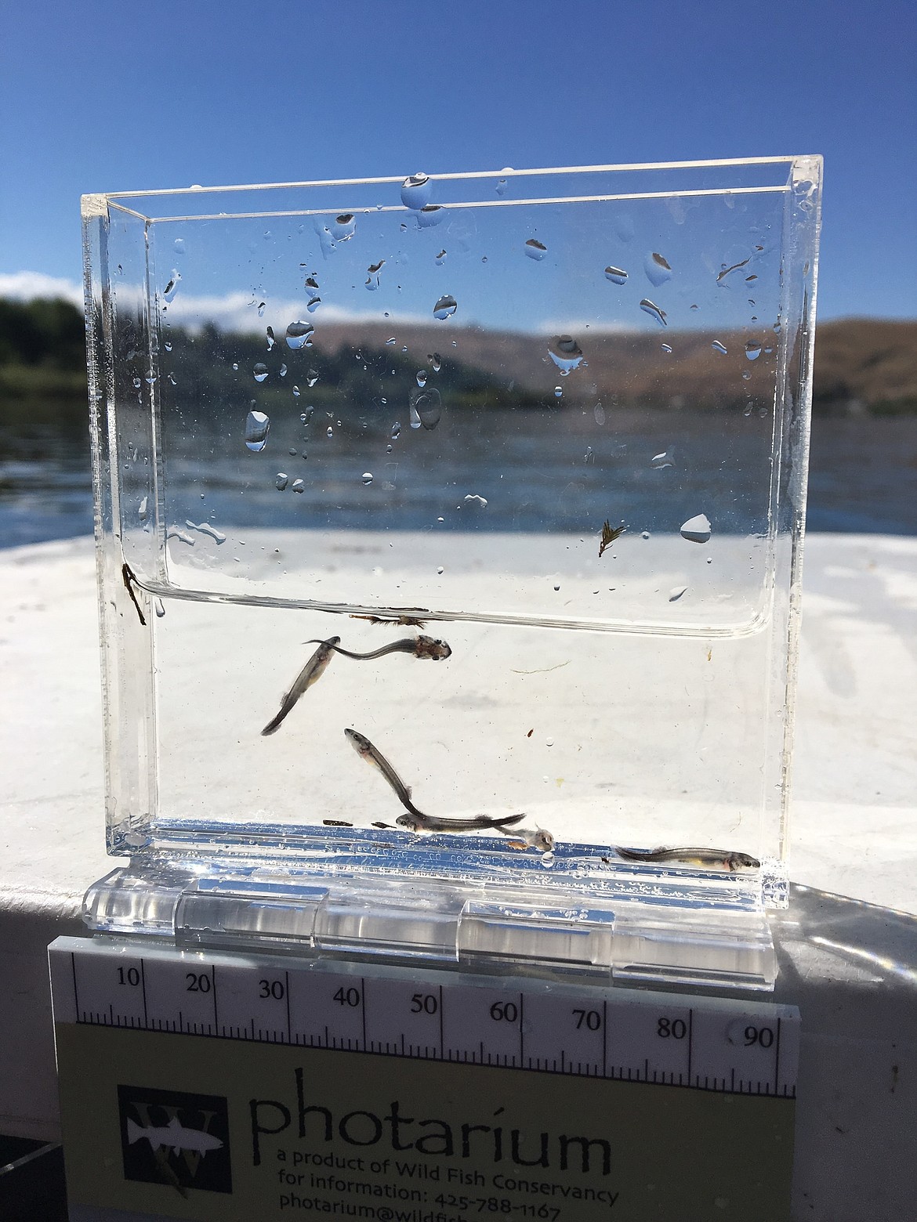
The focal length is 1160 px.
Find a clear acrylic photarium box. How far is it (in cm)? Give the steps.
Pixel: (456, 554)
Endpoints: (438, 963), (475, 175)
Size in the image = √((475 - 438)² + (963 - 175)²) = 789 px
Physical size ≈ 10.8 cm
Depth = focal length · physical size / size in the image = 1160 · 10.8 / 789 = 15.9 cm
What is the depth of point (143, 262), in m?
0.164
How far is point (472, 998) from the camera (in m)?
0.139
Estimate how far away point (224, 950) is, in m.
0.149
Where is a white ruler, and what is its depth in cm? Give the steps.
Pixel: (429, 1017)
Endpoints: (56, 974), (796, 1053)
Size in the image = √((796 - 56)² + (1053 - 974)²) = 744 px
Physical size ≈ 8.9 cm
Depth = focal length · physical size / size in the image = 1160 · 8.9 / 744 = 13.9 cm
